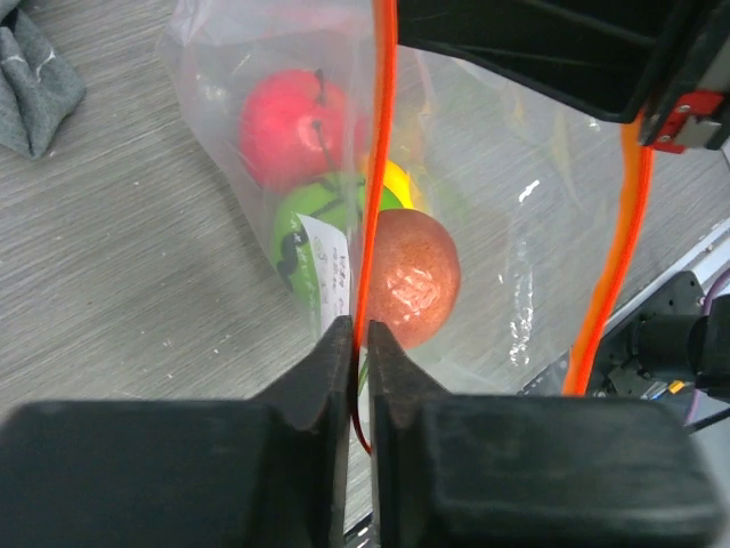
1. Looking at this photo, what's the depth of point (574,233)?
44.0 centimetres
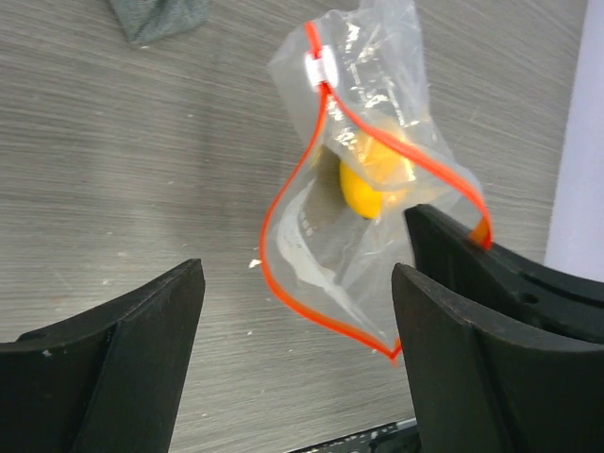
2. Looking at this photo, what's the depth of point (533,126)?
52.9 centimetres
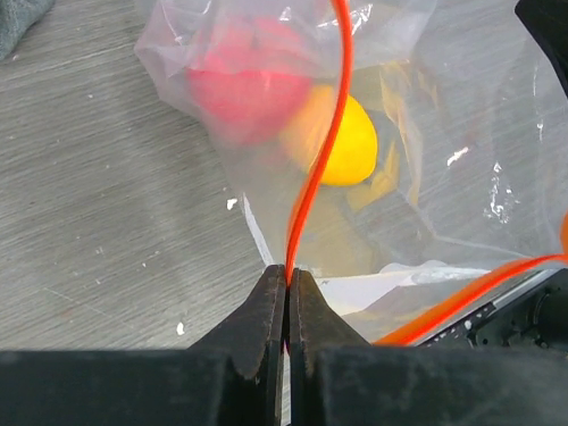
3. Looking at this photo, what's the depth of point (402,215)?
42.2 centimetres
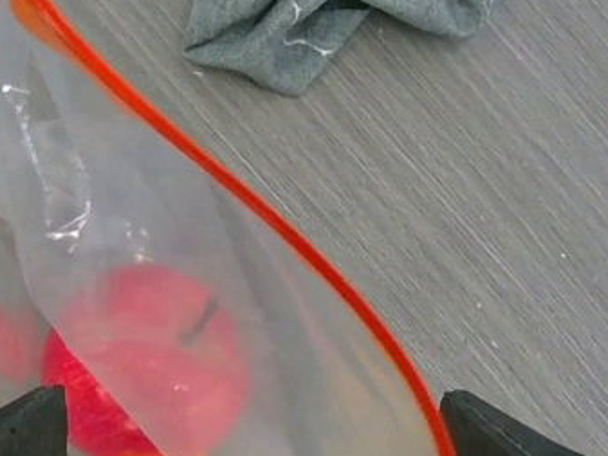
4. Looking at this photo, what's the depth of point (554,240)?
39.1 centimetres
